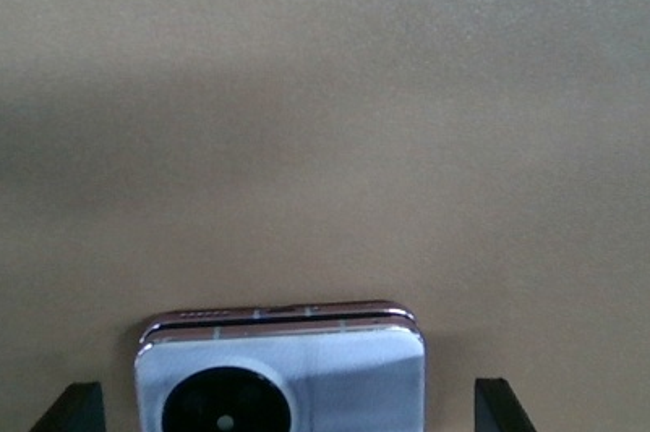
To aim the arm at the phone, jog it 0.001 m to the left and 0.002 m down.
